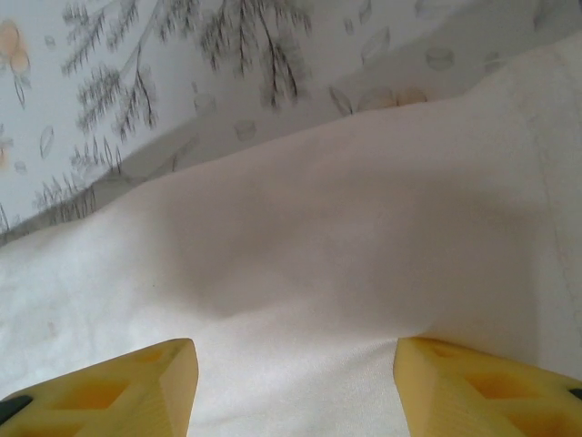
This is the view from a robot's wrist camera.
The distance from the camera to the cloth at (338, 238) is 99 millimeters.
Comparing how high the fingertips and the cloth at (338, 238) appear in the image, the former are lower.
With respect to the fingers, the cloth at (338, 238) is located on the right.
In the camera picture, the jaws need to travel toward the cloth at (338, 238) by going up.
